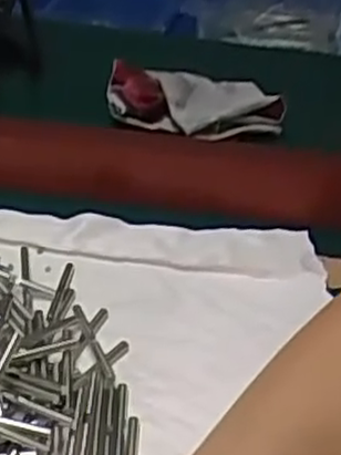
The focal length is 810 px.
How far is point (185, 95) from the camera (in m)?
0.562
